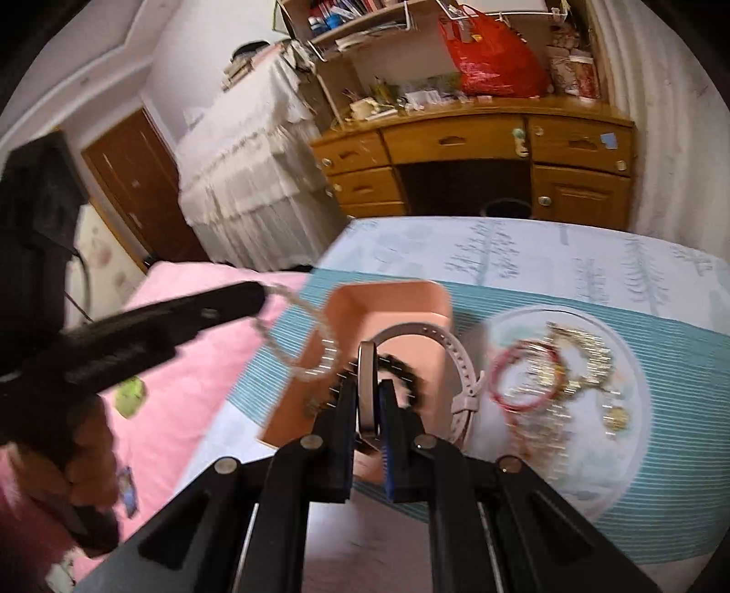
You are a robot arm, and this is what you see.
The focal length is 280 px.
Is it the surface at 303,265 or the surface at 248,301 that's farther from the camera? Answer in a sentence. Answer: The surface at 303,265, it's more distant.
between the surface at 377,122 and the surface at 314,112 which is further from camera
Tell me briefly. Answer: Farther: the surface at 314,112
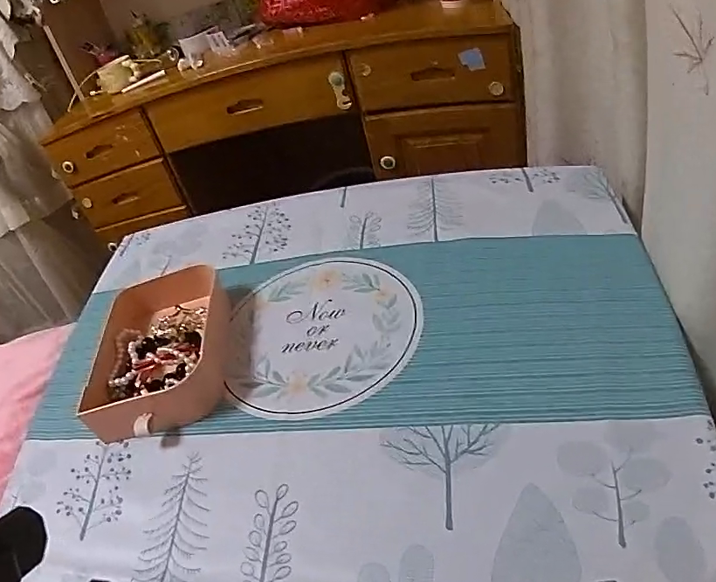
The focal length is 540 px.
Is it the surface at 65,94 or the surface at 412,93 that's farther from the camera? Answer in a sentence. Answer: The surface at 65,94, it's more distant.
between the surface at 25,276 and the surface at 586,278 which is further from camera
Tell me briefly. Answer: Farther: the surface at 25,276
